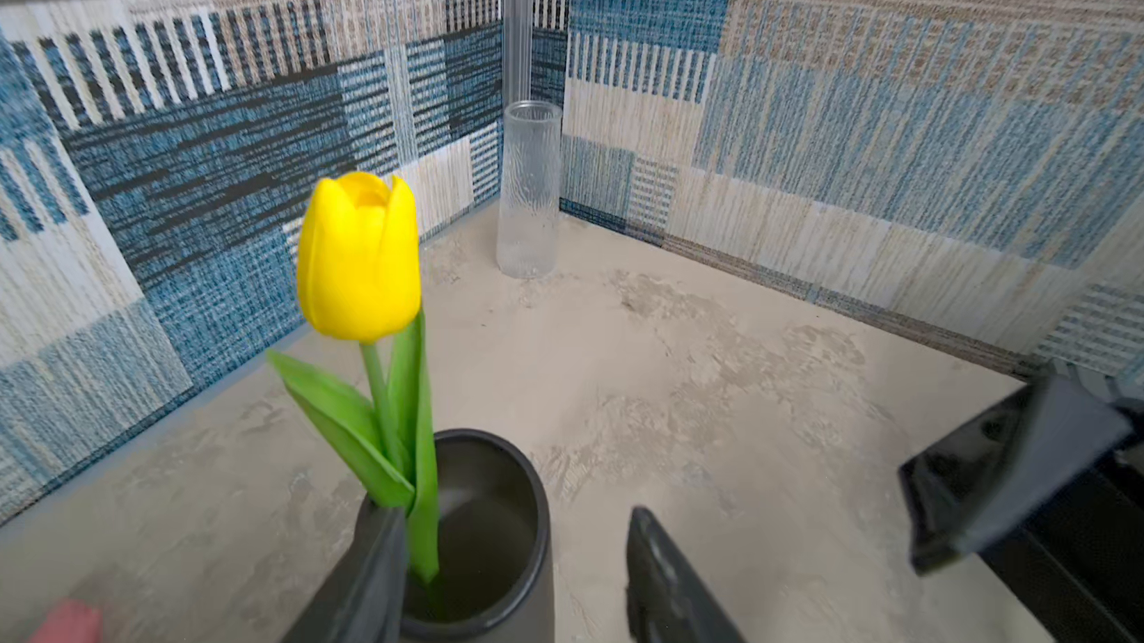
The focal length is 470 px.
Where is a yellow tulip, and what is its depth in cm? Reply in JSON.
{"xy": [358, 266], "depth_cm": 12.8}
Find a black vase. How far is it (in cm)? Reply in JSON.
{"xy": [479, 625], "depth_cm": 14.2}
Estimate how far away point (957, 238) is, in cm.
52.6
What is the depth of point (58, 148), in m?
0.356
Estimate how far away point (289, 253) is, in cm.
54.6
